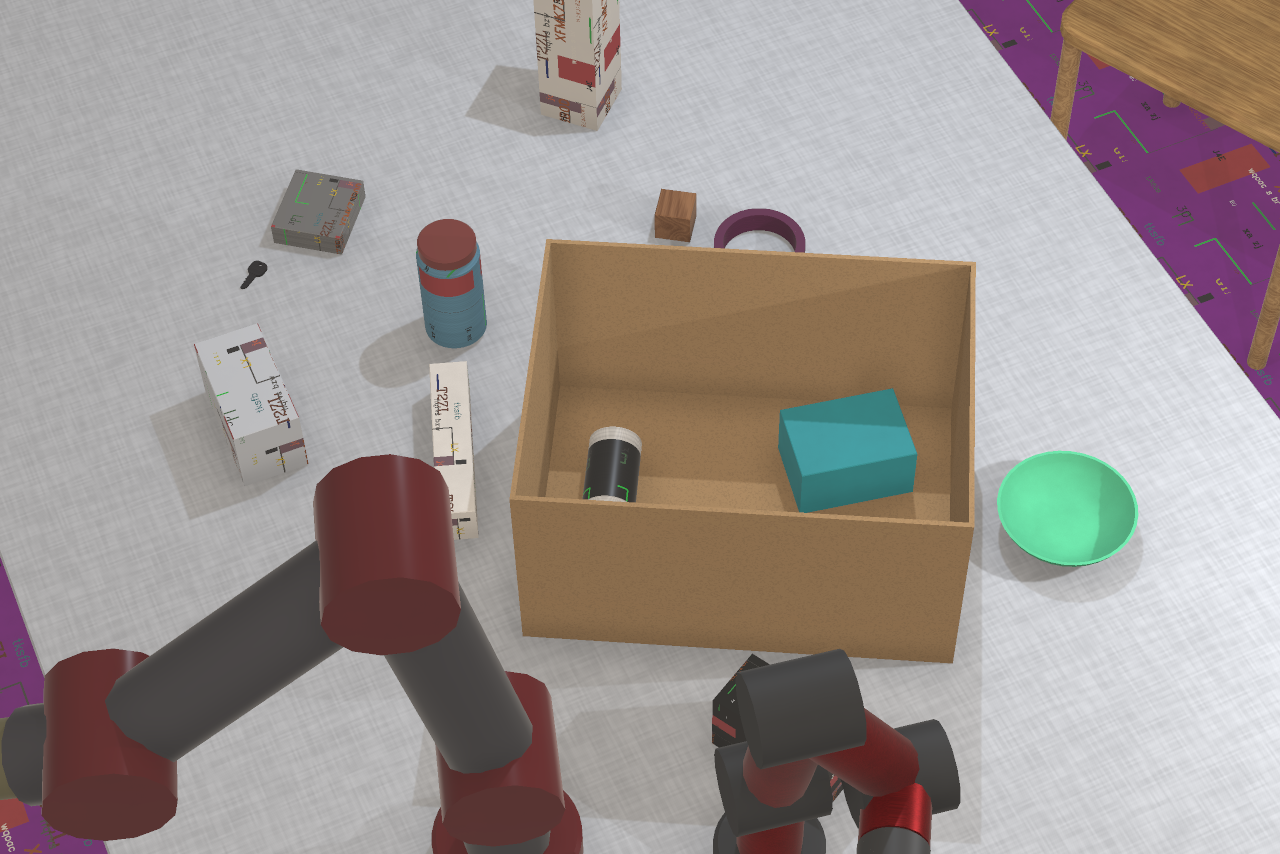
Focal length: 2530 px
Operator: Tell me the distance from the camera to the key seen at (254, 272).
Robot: 2.64 metres
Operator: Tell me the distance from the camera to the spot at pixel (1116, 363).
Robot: 2.55 metres
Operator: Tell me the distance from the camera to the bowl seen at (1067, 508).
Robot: 2.44 metres
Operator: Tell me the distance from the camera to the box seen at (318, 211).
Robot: 2.65 metres
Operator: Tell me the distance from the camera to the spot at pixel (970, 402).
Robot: 2.25 metres
